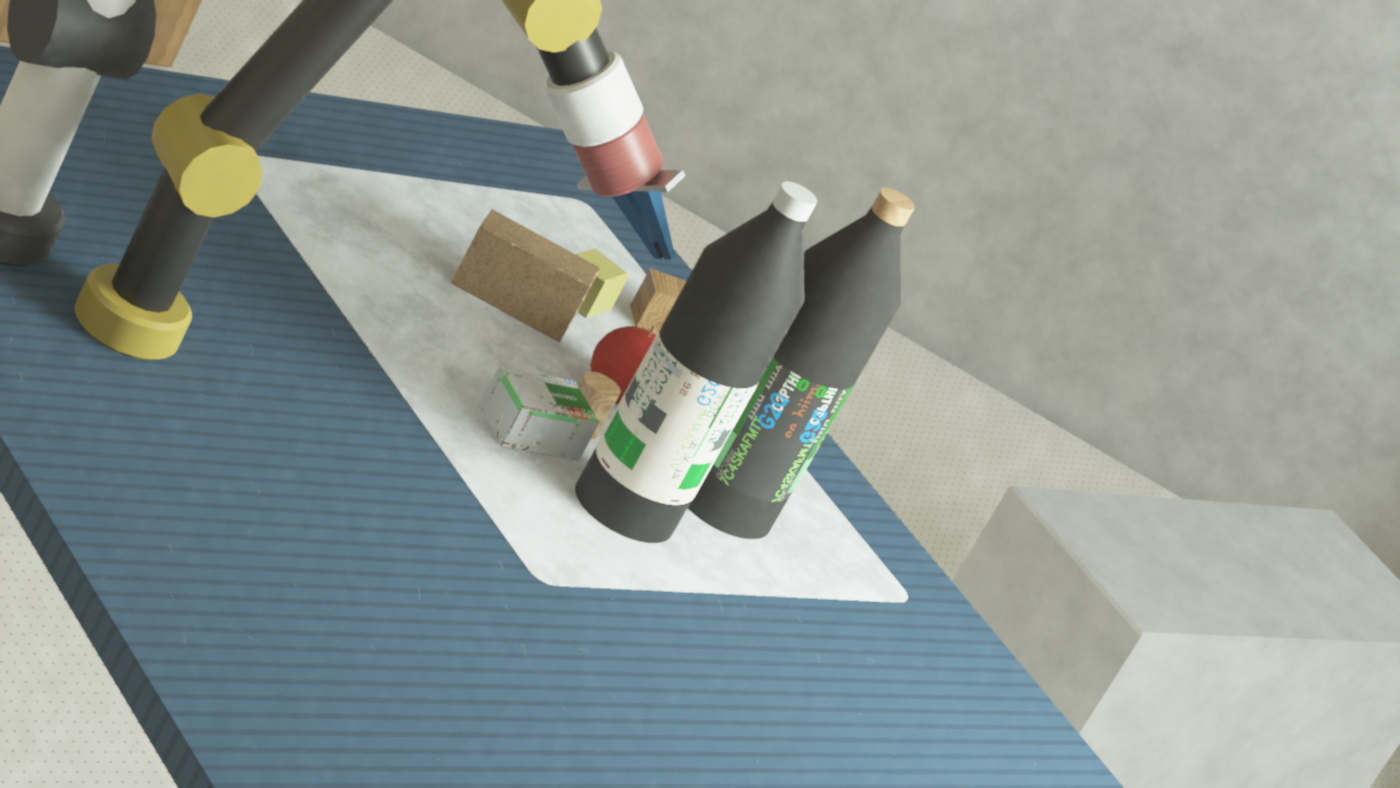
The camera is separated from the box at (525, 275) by 10.4 feet.
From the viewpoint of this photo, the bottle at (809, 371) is 9.8 feet away.
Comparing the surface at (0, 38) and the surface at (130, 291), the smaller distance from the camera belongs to the surface at (130, 291).
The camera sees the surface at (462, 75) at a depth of 19.4 feet.
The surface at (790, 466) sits 9.9 feet from the camera.
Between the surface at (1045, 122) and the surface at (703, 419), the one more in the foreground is the surface at (703, 419).
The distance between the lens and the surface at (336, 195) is 10.6 feet.
